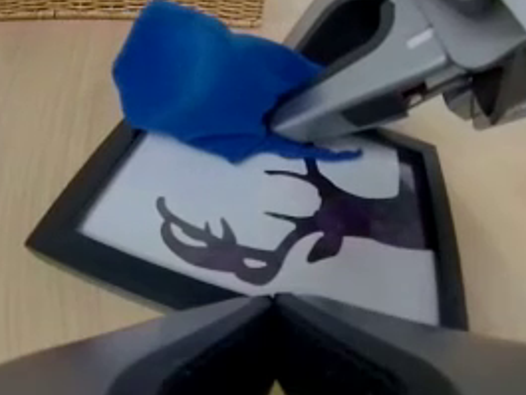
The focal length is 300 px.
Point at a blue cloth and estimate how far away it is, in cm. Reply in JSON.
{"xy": [203, 84], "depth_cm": 13.3}
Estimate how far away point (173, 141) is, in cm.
16.7
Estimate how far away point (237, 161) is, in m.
0.166
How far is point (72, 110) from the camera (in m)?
0.177
